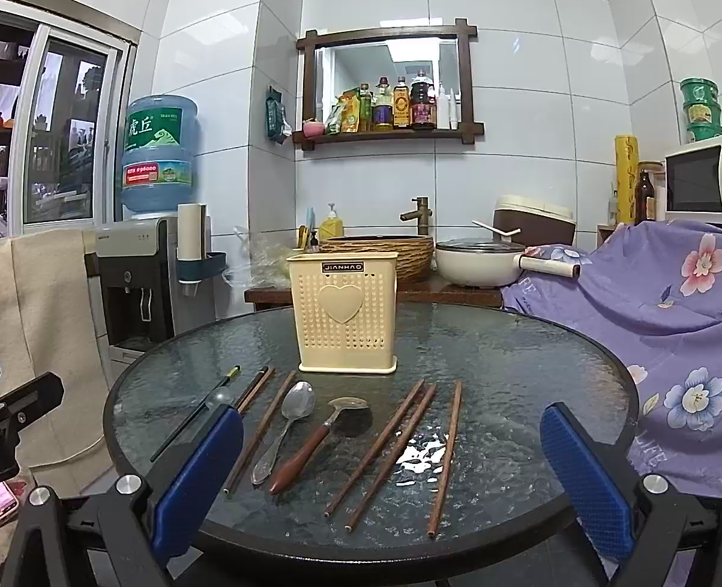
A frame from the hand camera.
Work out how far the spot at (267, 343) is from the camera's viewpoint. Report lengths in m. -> 0.639 m
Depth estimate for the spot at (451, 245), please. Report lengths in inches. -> 43.1 in
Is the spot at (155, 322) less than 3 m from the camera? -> Yes
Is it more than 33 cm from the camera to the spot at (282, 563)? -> No
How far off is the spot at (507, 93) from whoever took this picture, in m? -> 1.282 m
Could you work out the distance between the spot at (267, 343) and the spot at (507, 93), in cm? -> 135.4 cm
